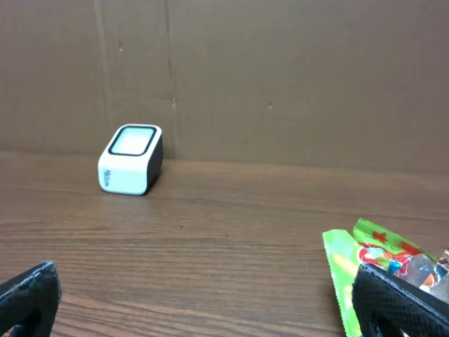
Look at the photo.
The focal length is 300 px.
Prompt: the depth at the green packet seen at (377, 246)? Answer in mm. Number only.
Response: 318

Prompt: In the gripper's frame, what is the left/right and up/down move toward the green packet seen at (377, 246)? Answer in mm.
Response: right by 181, down by 137

